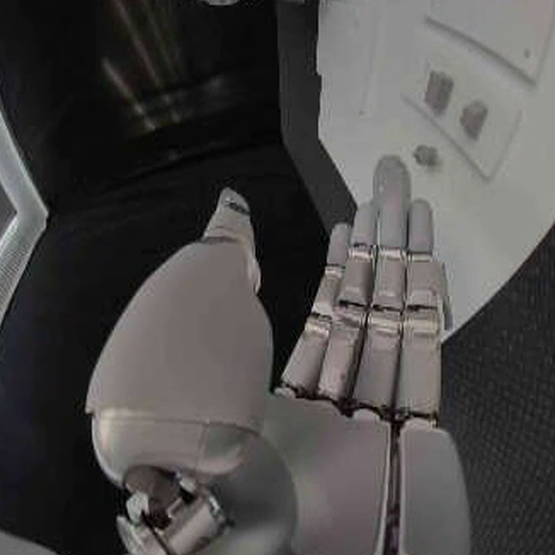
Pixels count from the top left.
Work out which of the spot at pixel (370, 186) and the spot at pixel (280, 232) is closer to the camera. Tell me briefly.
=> The nearer one is the spot at pixel (370, 186).
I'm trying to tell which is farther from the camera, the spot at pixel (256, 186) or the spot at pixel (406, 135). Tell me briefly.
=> The spot at pixel (256, 186), it's more distant.
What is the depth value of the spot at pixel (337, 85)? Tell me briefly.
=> It's 12.5 inches away.
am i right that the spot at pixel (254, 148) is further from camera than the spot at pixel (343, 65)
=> yes
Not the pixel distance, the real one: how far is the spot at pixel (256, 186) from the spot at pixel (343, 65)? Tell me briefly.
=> About 38.7 inches apart.
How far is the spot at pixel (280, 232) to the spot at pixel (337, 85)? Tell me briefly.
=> Somewhere around 30.2 inches.
